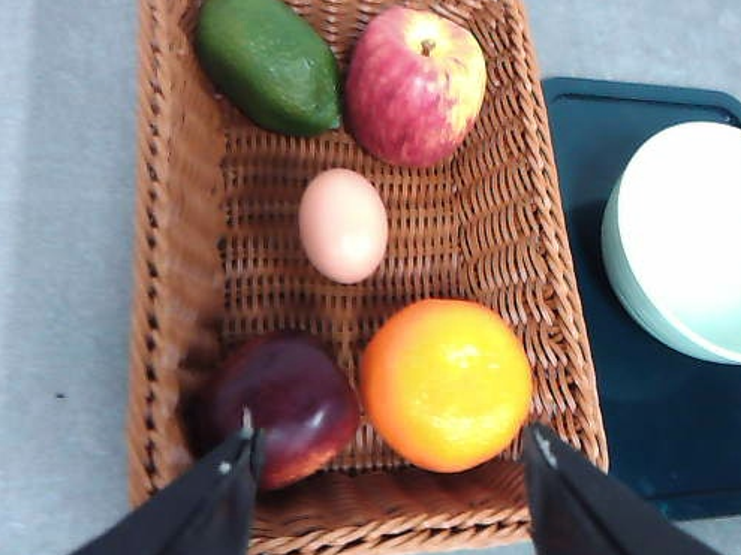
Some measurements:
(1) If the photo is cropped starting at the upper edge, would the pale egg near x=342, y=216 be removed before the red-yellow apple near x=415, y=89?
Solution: no
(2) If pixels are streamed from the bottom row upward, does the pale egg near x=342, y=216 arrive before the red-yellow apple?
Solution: yes
